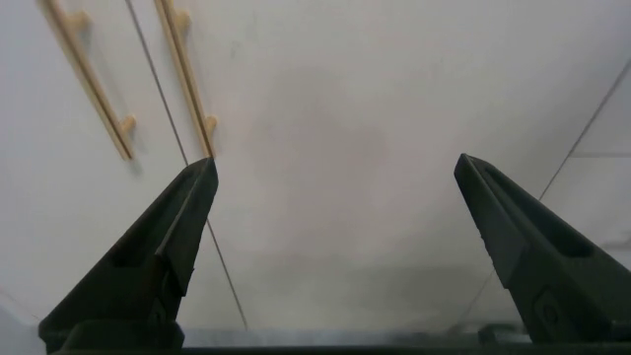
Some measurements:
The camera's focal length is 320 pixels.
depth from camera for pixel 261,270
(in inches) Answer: 18.5 inches
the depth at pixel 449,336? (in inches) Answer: 26.2 inches
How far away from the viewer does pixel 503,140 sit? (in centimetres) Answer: 30.7 centimetres
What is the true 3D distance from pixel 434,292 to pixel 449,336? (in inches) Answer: 8.8 inches
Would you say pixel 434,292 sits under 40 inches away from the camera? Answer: yes
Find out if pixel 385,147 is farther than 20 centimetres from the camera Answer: yes
